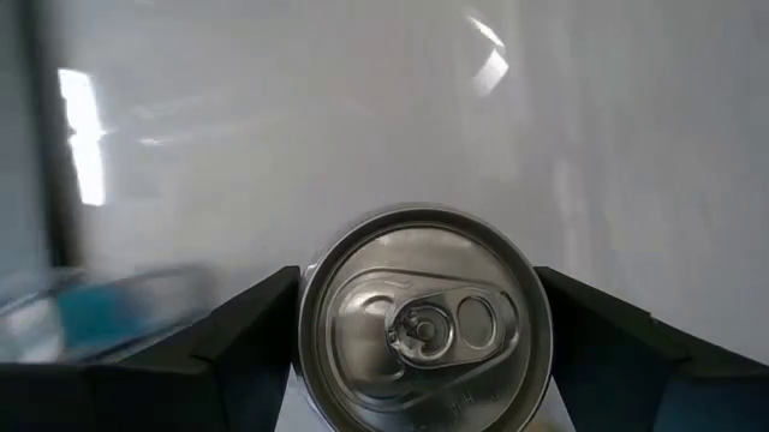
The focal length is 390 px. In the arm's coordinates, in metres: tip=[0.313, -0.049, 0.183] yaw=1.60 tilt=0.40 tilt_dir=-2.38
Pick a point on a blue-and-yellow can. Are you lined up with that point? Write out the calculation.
Blue-and-yellow can: at (423, 323)
Going straight down, the gripper lands at: (423, 287)
Gap right in the image ≈ 0.005 m
Gap up in the image ≈ -0.003 m
Image right, in the arm's axes = (cos(yaw), sin(yaw)) = (cos(1.60), sin(1.60)) = (-0.029, 1.000)
Image up, in the arm's axes = (-sin(yaw), cos(yaw)) = (-1.000, -0.029)
Move = gap right × image right + gap up × image up = 0.005 × (-0.029, 1.000) + (-0.003) × (-1.000, -0.029) = (0.003, 0.005) m
New position = tip + move = (0.313, -0.049) + (0.003, 0.005) = (0.316, -0.044) m
Length of the move = √(0.003² + 0.005²) = 0.006 m
Lined up (within 0.02 m)? 0.006 < 0.02, so yes
